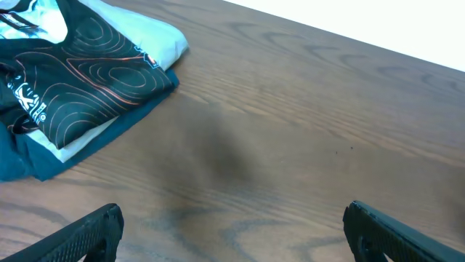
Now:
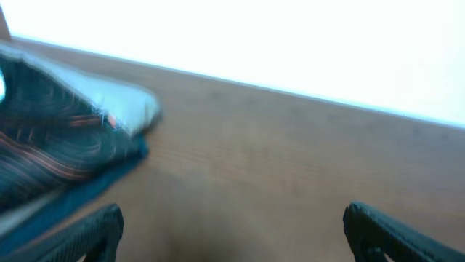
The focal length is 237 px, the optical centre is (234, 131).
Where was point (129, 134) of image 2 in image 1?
[164, 69]
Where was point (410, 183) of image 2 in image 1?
[395, 126]
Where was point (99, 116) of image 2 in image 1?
[141, 54]
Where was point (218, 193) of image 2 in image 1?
[231, 121]
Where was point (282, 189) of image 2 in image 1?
[283, 122]
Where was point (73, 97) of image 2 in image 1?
[119, 34]
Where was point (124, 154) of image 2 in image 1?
[162, 87]
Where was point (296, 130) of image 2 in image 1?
[307, 69]
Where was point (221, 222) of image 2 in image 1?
[232, 142]
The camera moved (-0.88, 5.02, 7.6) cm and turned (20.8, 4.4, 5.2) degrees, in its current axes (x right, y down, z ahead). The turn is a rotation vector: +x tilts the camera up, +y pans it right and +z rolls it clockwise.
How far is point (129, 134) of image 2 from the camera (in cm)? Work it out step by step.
Match in image 1: (164, 69)
Lens distortion: small
Without the rotation = (164, 69) rotated by (-20.8, -4.4, -5.2) degrees = (144, 163)
Disparity in y = 163 - 134 = 29 px
Pixels from centre = 163 - 131 = 32 px
Depth = (focal length * move down - pixels from centre * move ahead) / disparity = (237 * 5.02 - 32 * 7.6) / 29 = (1189.74 - 243.2) / 29 = 946.54 / 29 = 32.6 cm
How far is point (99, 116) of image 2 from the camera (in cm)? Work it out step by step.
Match in image 1: (141, 54)
Lens distortion: small
Without the rotation = (141, 54) rotated by (-20.8, -4.4, -5.2) degrees = (121, 151)
Disparity in y = 151 - 116 = 35 px
Pixels from centre = 151 - 131 = 20 px
Depth = (focal length * move down - pixels from centre * move ahead) / disparity = (237 * 5.02 - 20 * 7.6) / 35 = (1189.74 - 152) / 35 = 1037.74 / 35 = 29.6 cm
